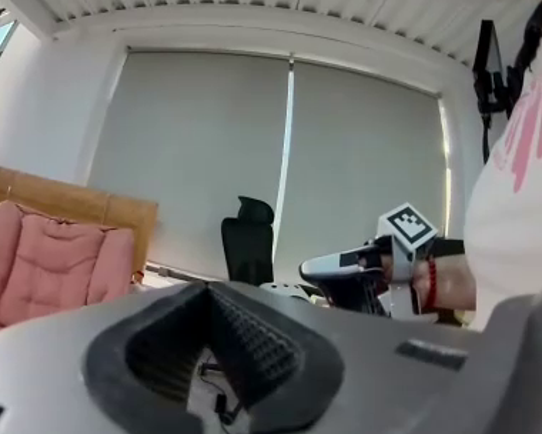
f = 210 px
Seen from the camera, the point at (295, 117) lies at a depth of 1.69 meters.
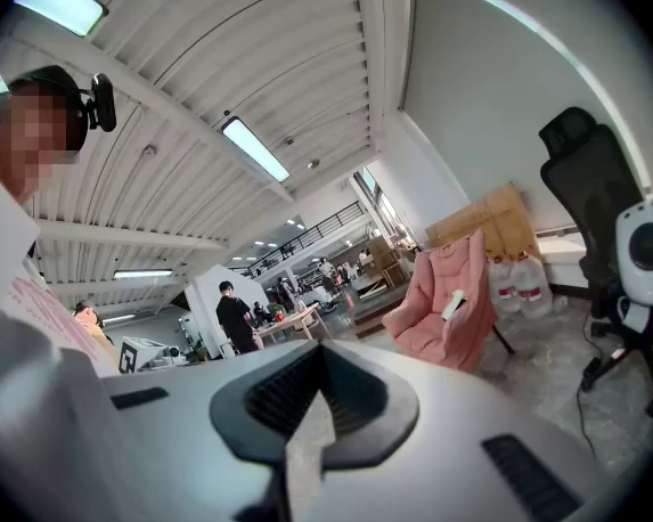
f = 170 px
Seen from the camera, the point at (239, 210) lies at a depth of 2.72 meters.
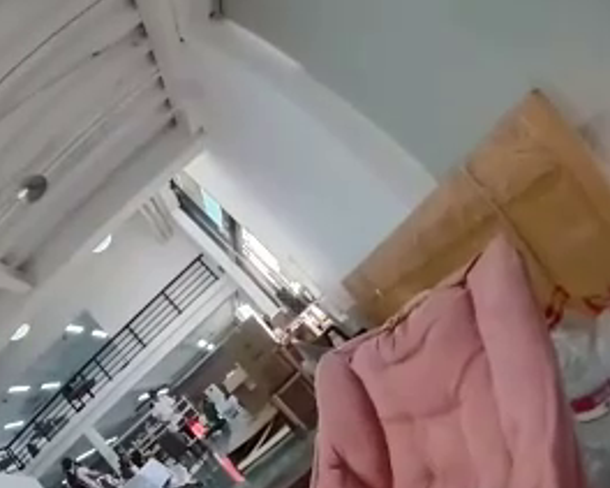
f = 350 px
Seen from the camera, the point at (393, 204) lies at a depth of 1.82 meters.
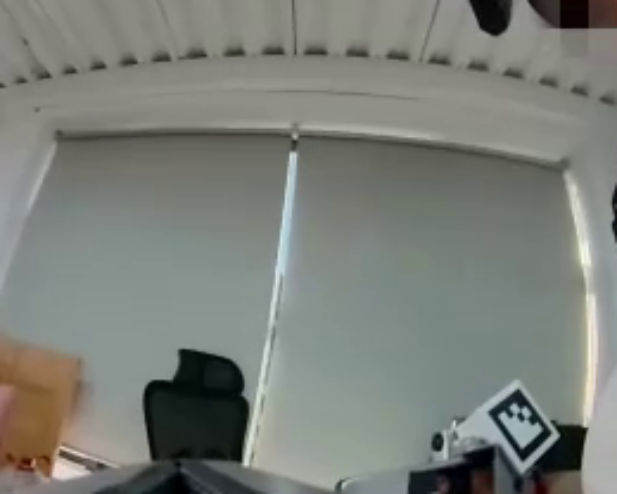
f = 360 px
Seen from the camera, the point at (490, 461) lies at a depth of 0.26 meters.
